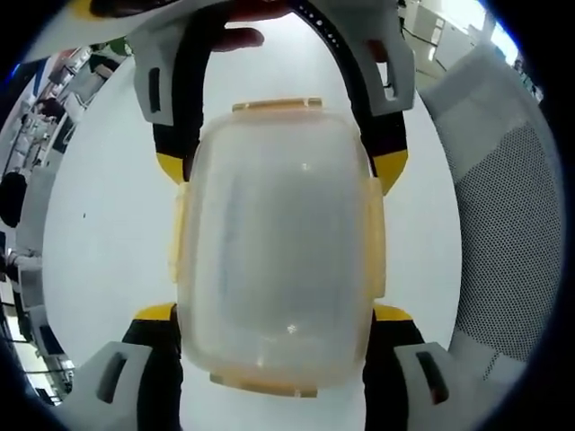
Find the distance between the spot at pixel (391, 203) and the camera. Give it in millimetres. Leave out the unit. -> 160
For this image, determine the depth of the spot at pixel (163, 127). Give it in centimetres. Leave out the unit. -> 7.6
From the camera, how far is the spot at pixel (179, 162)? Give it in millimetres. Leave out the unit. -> 98
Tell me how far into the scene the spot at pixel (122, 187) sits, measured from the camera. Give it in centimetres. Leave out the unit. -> 21.8
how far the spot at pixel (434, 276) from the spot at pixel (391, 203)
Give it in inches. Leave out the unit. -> 3.5
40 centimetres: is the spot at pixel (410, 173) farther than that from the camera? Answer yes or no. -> No.
